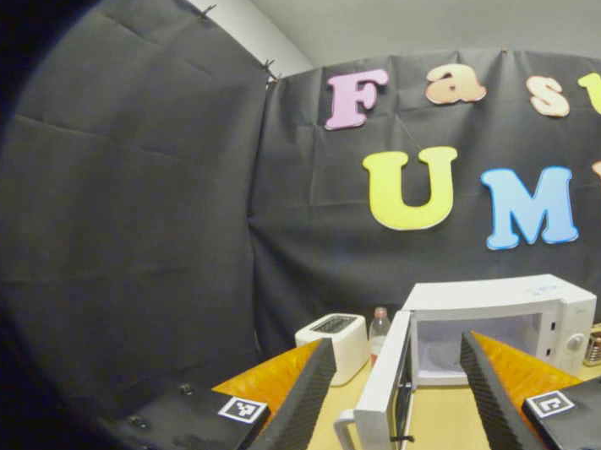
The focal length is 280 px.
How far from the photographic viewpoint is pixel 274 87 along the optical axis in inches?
52.33

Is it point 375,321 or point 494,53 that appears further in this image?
point 494,53

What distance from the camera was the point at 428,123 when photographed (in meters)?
0.897

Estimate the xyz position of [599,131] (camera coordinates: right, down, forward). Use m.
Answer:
(1.174, -0.466, 0.517)

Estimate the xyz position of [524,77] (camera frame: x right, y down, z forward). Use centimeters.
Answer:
(89.2, -76.0, 69.6)

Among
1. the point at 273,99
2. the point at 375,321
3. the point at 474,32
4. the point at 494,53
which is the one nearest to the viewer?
the point at 375,321

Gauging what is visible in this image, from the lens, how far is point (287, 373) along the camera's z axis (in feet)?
0.369

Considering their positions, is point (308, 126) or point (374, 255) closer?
point (374, 255)

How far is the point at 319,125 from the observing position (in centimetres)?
113.7

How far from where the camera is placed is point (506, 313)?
1.303 feet

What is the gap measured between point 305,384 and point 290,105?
4.529 ft

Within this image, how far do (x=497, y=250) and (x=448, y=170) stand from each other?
37.0cm

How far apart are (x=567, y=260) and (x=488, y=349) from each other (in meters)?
0.938

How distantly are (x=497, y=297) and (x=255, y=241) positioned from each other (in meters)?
0.931

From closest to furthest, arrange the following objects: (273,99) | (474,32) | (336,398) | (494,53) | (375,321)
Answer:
1. (336,398)
2. (375,321)
3. (494,53)
4. (273,99)
5. (474,32)

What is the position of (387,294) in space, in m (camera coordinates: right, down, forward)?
(0.295, 0.282, 0.890)

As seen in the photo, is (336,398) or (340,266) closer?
(336,398)

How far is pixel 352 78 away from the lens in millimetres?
1120

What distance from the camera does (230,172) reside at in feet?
3.594

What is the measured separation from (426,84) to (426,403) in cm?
129.1

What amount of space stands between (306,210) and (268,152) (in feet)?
1.278

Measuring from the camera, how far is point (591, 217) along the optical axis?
0.539 meters

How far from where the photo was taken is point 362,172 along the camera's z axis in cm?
98.6
